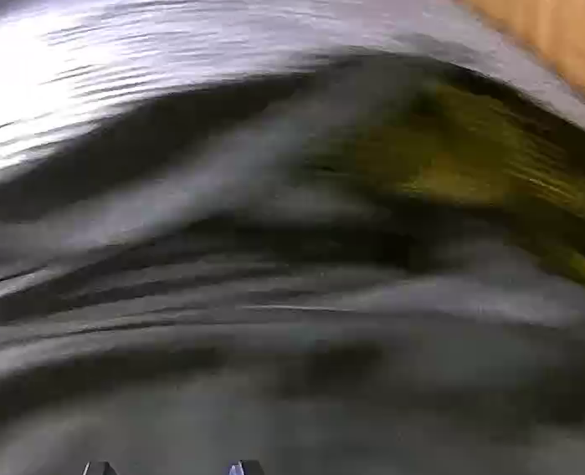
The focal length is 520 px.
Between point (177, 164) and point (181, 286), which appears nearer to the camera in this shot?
point (181, 286)

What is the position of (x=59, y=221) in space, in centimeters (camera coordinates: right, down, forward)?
(-14.4, -1.4, 30.0)

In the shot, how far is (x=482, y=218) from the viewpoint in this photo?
30.1cm

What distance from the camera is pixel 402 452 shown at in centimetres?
19.6

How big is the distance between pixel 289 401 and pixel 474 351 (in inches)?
3.49

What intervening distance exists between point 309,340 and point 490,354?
0.085m

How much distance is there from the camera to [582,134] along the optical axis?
14.85 inches

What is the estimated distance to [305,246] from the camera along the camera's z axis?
0.282 meters

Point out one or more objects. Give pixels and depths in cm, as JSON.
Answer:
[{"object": "striped cover", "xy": [84, 41], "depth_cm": 58.5}, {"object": "pants", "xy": [84, 349], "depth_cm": 22.6}]

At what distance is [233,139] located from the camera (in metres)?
0.354

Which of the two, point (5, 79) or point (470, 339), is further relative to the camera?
point (5, 79)

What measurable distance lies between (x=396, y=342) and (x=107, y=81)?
0.391m

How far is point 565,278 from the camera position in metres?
0.268

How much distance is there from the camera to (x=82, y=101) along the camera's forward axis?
0.445 metres

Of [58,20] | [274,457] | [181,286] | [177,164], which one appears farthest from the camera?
[58,20]

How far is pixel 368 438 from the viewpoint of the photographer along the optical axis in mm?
200

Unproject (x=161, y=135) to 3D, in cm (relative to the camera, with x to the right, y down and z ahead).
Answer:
(-9.1, -7.6, 36.4)

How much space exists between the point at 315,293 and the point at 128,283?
96 mm
